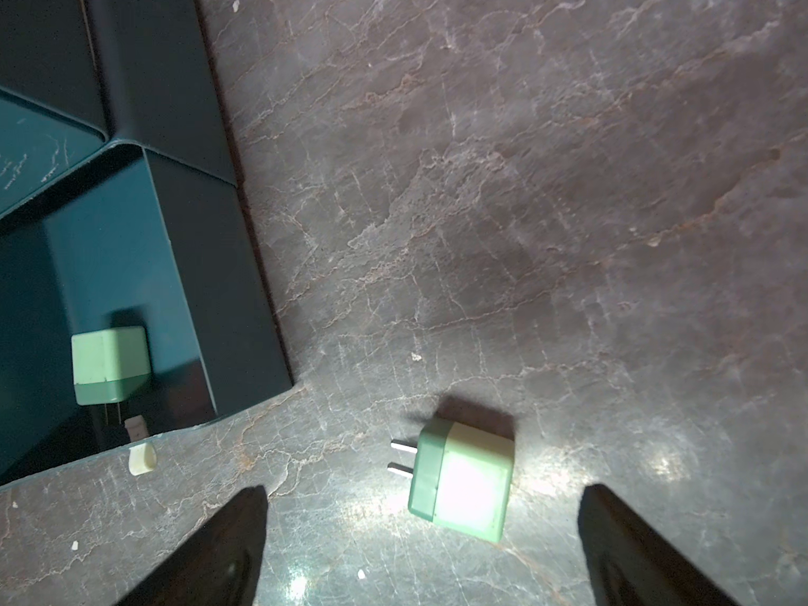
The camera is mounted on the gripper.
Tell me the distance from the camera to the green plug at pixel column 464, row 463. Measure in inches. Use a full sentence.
In camera coordinates, the green plug at pixel column 464, row 463 has a depth of 6.5 in.
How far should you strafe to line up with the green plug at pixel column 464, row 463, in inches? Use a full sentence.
Measured sideways from the fingers, the position of the green plug at pixel column 464, row 463 is 0.8 in to the right.
